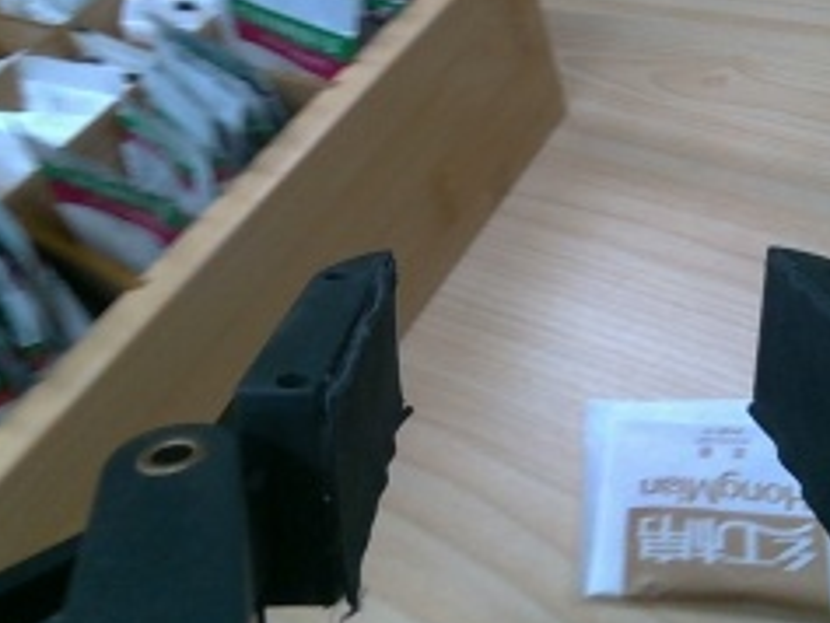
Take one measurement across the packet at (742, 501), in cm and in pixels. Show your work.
True size ≈ 4.7 cm
Opposite edges: (740, 601), (745, 401)
Size in pixels = √((745 − 740)² + (601 − 401)²) = 200 px
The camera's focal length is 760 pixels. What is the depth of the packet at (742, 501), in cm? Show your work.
Distance from the camera = focal length × true size / size in pixels = 760 × 4.7 / 200 = 17.9 cm
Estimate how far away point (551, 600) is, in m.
0.176
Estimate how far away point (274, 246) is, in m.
0.185
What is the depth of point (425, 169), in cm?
22.4
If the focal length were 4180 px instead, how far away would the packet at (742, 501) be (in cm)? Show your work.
Distance from the camera = focal length × true size / size in pixels = 4180 × 4.7 / 200 = 98.2 cm
